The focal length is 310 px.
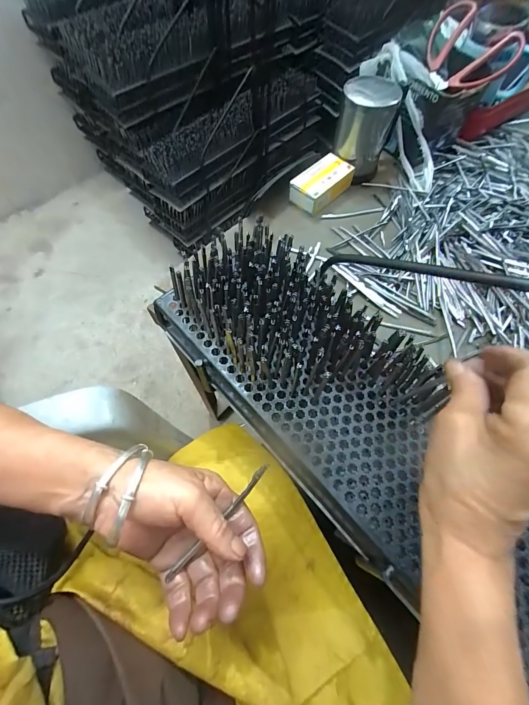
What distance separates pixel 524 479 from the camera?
13.7 cm

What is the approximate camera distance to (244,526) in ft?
0.778

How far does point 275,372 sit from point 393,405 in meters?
0.109

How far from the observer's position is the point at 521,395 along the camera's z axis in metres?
0.148

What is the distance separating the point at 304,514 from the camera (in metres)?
0.342

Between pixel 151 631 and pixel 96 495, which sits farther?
pixel 151 631

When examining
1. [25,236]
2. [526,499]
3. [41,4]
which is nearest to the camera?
[526,499]

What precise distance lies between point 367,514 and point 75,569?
0.255 meters

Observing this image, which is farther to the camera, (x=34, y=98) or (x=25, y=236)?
(x=25, y=236)

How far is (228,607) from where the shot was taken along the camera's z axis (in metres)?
0.202

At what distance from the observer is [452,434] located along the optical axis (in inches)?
6.63

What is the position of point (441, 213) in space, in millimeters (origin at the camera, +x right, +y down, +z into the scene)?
(257, -201, 451)

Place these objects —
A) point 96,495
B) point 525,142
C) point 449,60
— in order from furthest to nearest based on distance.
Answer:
point 525,142 > point 449,60 > point 96,495

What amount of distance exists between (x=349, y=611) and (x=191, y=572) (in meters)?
0.205

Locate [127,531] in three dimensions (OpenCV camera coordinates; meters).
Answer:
(-0.092, 0.120, 0.210)

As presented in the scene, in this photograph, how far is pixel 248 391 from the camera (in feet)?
0.910

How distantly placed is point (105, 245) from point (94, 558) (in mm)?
1029

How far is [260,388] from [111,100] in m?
0.940

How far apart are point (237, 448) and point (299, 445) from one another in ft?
0.468

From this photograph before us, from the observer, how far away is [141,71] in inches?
36.57

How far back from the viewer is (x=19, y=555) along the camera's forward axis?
0.842 ft

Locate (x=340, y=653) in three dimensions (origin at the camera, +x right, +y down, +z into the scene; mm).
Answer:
(72, 284, 294)

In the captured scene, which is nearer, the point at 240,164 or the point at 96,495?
the point at 96,495
